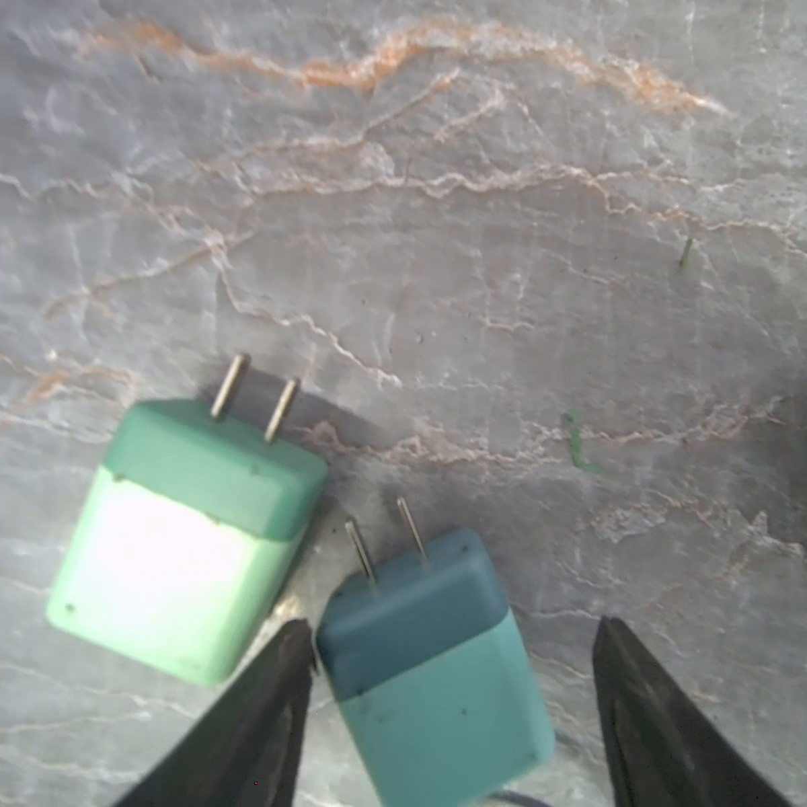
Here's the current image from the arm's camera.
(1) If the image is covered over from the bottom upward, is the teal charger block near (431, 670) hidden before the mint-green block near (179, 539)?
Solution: yes
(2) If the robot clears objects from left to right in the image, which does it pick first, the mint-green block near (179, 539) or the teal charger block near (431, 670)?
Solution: the mint-green block
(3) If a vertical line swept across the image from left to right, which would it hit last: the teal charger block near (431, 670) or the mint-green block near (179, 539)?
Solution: the teal charger block
